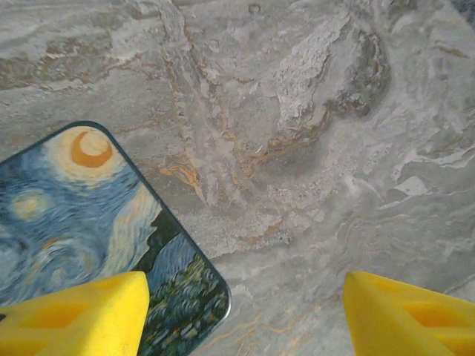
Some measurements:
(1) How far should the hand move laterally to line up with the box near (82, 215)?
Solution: About 7.9 centimeters to the left.
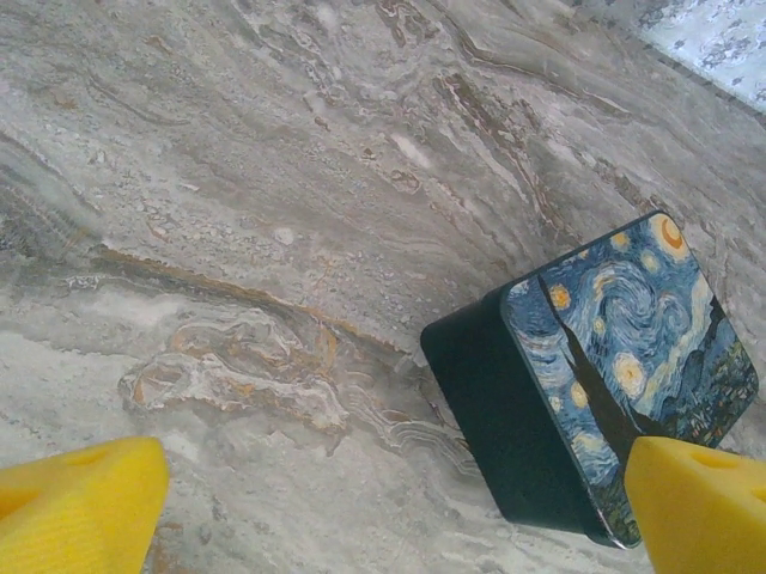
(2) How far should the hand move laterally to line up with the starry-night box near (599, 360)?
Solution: About 10.0 centimeters to the right.
